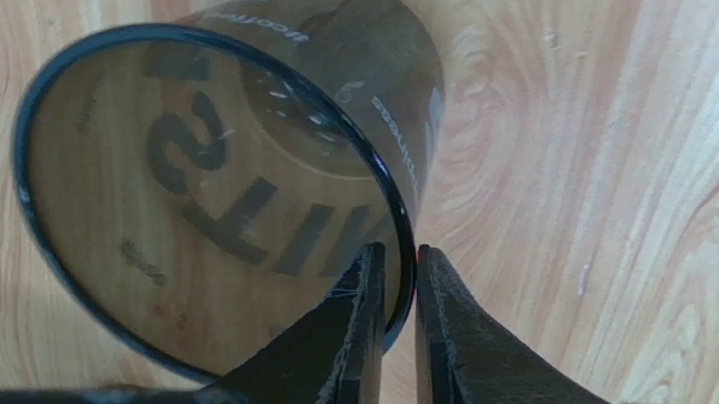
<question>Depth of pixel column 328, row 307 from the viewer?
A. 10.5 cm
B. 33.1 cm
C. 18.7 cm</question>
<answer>A.</answer>
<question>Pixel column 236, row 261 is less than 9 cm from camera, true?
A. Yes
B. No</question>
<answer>B.</answer>
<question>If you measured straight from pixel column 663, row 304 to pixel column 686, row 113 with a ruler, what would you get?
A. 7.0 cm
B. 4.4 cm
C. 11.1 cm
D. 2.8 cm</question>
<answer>A.</answer>
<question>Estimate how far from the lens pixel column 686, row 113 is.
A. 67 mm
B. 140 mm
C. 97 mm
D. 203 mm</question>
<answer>D.</answer>
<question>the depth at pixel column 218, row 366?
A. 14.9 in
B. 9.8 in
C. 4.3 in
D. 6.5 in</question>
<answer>D.</answer>
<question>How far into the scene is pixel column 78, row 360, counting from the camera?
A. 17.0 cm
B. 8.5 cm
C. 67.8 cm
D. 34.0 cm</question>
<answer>D.</answer>
